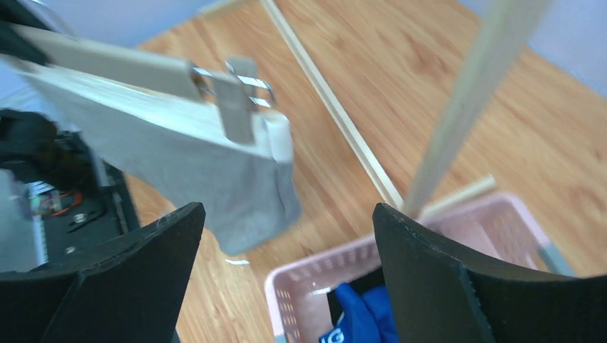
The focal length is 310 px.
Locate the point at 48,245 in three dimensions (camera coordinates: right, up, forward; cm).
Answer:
(-40.0, -12.0, 48.3)

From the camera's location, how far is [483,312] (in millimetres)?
61

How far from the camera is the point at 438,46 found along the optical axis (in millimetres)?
555

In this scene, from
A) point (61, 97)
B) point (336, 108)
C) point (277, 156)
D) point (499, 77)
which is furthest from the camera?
point (336, 108)

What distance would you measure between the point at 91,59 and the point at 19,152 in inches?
12.08

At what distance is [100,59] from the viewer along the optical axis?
0.210 meters

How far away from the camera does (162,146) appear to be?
284 mm

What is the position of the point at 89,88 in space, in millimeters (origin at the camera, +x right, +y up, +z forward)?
(-174, 66, 250)

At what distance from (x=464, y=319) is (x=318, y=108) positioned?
48.7cm

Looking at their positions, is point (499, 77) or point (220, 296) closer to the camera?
point (499, 77)

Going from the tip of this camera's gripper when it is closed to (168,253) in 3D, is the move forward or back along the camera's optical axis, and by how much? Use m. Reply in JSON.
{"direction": "back", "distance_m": 0.039}

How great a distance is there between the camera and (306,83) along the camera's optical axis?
56.5 cm

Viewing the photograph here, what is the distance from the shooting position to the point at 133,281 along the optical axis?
87 millimetres

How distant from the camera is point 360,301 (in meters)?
0.301

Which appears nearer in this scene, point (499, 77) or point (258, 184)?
point (499, 77)

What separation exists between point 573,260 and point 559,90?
268 millimetres

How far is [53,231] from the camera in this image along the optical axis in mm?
492

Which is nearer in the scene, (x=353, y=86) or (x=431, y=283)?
(x=431, y=283)

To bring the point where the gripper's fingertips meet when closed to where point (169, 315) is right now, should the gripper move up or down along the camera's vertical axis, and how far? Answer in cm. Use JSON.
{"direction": "down", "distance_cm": 3.3}

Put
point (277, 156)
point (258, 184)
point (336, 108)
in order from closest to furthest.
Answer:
point (277, 156)
point (258, 184)
point (336, 108)

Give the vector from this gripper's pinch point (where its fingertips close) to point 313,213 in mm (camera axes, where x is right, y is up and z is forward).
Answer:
(25, -44, 302)

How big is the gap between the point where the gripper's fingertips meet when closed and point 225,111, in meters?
0.085

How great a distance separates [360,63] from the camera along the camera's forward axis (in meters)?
0.565

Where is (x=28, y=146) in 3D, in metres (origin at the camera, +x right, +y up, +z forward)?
(-0.373, 0.031, 0.418)

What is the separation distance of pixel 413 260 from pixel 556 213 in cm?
42.6

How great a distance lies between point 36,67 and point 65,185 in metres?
0.310

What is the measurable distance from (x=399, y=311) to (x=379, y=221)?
0.131 feet
